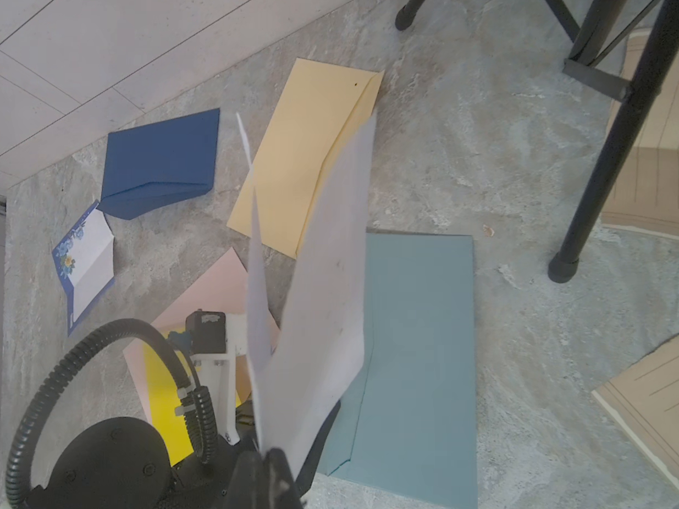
Which of the spot at x=127, y=248 and the spot at x=513, y=326 is at the front, depth-wise? -> the spot at x=513, y=326
Estimate the distance that separates the spot at x=600, y=277 and the spot at x=127, y=248. Use m. Round it. -> 0.56 m
Quick check: how far is the spot at x=408, y=220 from the spot at x=475, y=369, in m? Round it. -> 0.15 m
distance from camera to the spot at x=355, y=465, in m? Round it. -> 0.39 m
How far is the spot at x=475, y=369 from me, looking through this camera, in m? Round it. -> 0.38 m
Judging from the image, how far is the spot at x=355, y=465 from the spot at x=513, y=326, in m? Round it. -> 0.20 m
